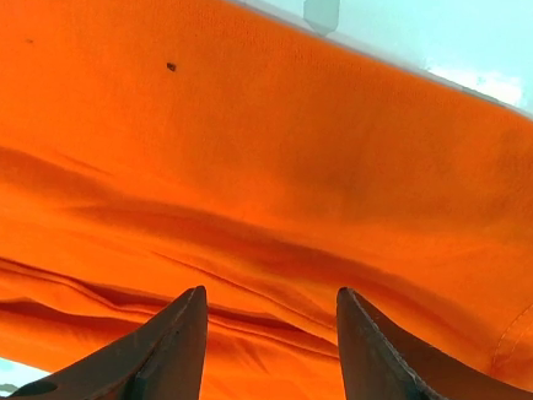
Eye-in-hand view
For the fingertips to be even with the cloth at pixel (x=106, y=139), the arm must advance 1.9 inches.
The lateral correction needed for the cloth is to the left.
